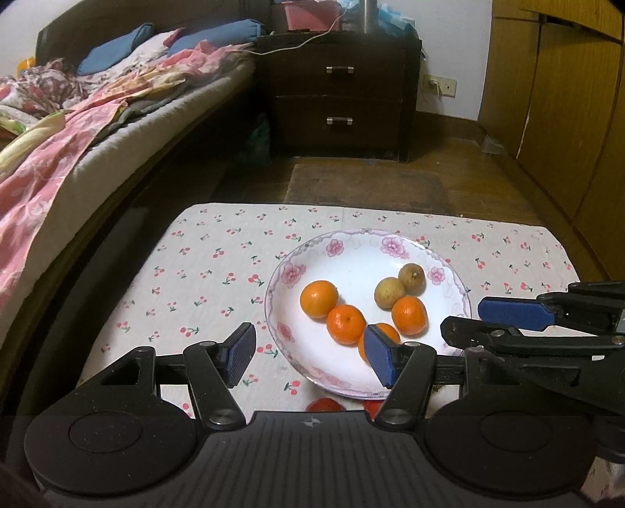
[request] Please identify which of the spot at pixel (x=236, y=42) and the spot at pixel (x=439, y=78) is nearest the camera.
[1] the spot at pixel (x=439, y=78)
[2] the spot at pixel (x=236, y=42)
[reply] [2]
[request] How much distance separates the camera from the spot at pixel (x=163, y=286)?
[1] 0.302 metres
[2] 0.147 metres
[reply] [1]
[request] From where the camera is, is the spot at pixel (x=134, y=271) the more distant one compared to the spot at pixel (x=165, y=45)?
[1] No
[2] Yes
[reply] [1]
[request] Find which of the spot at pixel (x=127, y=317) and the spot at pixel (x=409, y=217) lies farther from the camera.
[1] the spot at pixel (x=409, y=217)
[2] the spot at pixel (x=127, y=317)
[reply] [1]
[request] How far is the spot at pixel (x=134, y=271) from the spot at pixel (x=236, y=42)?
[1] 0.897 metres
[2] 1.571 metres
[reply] [1]
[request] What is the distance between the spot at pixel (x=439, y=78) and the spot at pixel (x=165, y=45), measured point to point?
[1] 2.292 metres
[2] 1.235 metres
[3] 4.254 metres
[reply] [2]
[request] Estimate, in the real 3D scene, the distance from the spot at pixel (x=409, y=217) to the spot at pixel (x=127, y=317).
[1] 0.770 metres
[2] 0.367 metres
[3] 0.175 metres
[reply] [2]
